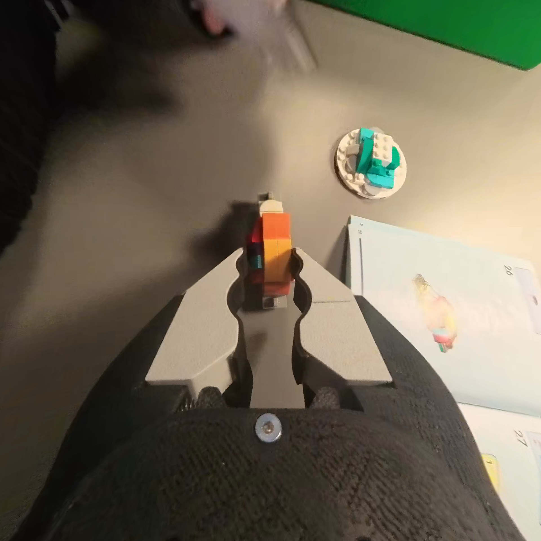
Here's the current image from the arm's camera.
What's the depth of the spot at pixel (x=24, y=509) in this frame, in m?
0.119 m, roughly.
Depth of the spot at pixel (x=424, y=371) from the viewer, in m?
It's roughly 0.065 m from the lens.
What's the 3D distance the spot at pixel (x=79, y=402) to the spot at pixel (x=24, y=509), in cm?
Somewhere around 5.4 cm.
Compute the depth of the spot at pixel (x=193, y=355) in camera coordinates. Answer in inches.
The camera is 2.8 in from the spot at pixel (x=193, y=355).
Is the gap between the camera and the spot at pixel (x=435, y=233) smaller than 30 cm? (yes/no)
Yes
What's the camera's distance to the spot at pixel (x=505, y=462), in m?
I'd estimate 0.155 m.
